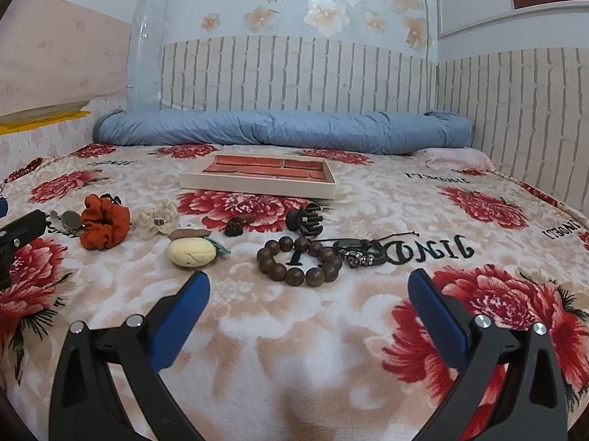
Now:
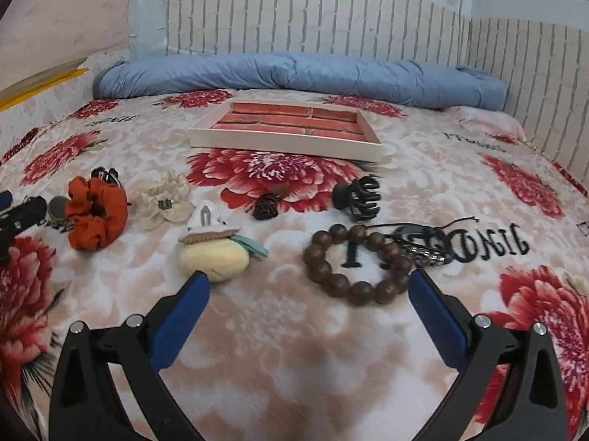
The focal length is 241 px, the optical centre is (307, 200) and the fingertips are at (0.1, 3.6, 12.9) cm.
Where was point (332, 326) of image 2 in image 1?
[269, 296]
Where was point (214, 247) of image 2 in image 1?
[193, 240]
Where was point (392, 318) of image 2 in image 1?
[321, 295]
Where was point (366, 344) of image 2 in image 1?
[295, 310]
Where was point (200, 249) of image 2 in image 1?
[183, 241]
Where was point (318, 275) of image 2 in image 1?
[265, 266]
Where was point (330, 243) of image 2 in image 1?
[279, 249]
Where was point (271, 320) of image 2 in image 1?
[227, 291]
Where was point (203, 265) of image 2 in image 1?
[183, 252]
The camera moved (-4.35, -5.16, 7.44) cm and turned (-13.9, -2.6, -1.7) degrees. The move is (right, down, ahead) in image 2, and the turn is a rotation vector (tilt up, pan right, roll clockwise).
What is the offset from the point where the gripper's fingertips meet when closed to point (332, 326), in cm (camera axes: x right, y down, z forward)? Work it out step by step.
Same point in image 1: (269, 296)
Lens distortion: noticeable, but triangulation still works here
Corrected for the turn = (269, 296) rotated by (13.9, 2.6, 1.7) degrees = (280, 232)
Parallax in y = 232 - 326 = -94 px
Pixels from centre = 232 - 200 = 32 px
Depth = (focal length · move down - pixels from centre · move ahead) / parallax = (241 · (-5.16) - 32 · 7.44) / (-94) = (-1243.56 - 238.08) / (-94) = -1481.64 / (-94) = 15.8 cm
Right of the camera ≈ 1.8 cm
Down from the camera ≈ 9.3 cm
From the fingertips = (right, down, depth) - fingertips = (1.8, 9.3, 15.8) - (0.1, 3.6, 12.9) = (1.7, 5.7, 2.9) cm
Between the fingers? no
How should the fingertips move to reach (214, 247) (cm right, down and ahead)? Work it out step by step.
Same point in image 1: (193, 240)
Lens distortion: small
Corrected for the turn = (193, 240) rotated by (13.9, 2.6, 1.7) degrees = (207, 178)
Parallax in y = 178 - 247 = -69 px
Pixels from centre = 178 - 200 = -22 px
Depth = (focal length · move down - pixels from centre · move ahead) / parallax = (241 · (-5.16) - (-22) · 7.44) / (-69) = (-1243.56 - (-163.68)) / (-69) = -1079.88 / (-69) = 15.7 cm
Right of the camera ≈ -6.5 cm
Down from the camera ≈ 3.3 cm
From the fingertips = (right, down, depth) - fingertips = (-6.5, 3.3, 15.7) - (0.1, 3.6, 12.9) = (-6.6, -0.3, 2.8) cm
Between the fingers? no
